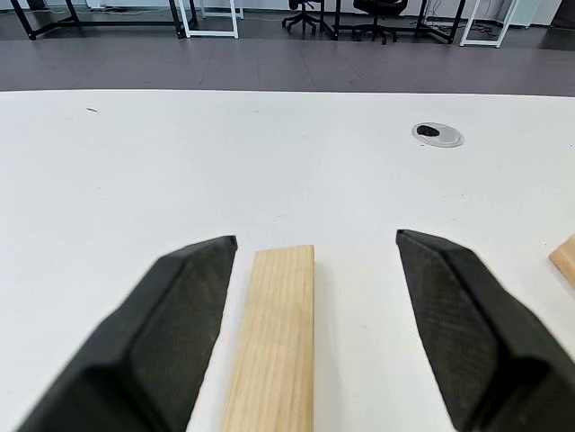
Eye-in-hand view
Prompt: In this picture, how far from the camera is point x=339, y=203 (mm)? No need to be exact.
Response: 250 mm

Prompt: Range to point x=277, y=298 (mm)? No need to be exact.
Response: 155 mm

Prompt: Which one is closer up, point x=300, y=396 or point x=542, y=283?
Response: point x=300, y=396

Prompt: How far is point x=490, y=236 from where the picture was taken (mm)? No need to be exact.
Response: 229 mm

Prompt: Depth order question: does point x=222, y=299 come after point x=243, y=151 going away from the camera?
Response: nope

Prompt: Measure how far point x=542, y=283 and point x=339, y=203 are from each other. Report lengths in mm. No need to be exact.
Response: 163 mm

